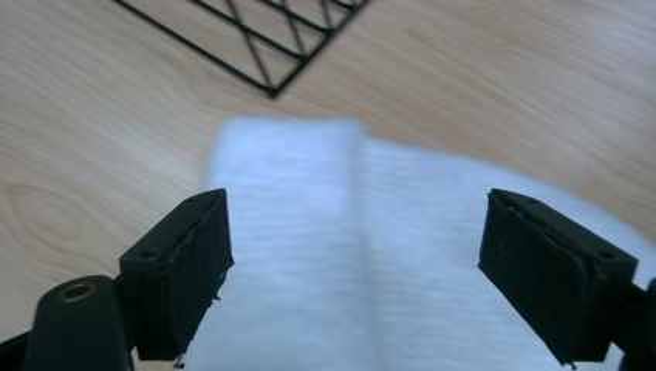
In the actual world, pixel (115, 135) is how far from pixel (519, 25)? 11.2 inches.
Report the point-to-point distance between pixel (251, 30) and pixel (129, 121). 3.8 inches.
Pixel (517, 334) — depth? 5.8 inches.
